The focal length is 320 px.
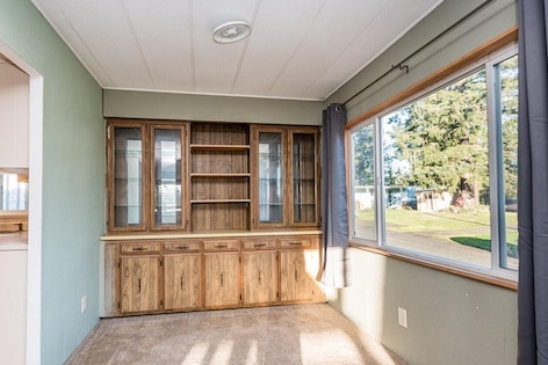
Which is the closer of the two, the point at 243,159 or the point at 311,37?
the point at 311,37

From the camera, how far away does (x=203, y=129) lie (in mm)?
3844

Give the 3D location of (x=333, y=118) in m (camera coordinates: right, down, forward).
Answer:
(0.58, -0.63, 3.28)

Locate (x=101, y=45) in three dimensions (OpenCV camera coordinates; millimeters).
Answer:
(-1309, -1031, 2369)

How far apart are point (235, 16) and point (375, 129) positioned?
1530 millimetres

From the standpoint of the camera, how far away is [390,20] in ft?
7.26

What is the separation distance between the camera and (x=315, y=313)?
329cm

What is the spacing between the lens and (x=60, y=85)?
223cm

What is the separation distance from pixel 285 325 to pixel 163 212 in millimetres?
1747

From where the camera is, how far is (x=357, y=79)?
3071mm

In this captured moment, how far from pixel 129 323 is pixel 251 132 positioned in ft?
7.74

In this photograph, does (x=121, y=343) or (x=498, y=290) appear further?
(x=121, y=343)

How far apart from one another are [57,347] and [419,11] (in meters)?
3.27

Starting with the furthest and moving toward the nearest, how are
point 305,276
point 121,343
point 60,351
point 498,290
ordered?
point 305,276
point 121,343
point 60,351
point 498,290

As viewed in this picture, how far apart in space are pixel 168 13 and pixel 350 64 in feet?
5.20

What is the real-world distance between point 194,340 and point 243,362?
553mm

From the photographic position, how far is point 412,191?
8.23 ft

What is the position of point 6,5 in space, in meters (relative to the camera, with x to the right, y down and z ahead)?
(-1.37, -0.91, 1.58)

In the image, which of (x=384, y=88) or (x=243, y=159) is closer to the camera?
(x=384, y=88)

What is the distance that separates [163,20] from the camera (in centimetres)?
208

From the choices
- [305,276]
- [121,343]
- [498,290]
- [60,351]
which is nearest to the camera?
[498,290]

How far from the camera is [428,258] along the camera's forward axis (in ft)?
7.18

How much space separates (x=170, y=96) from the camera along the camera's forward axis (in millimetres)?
3432
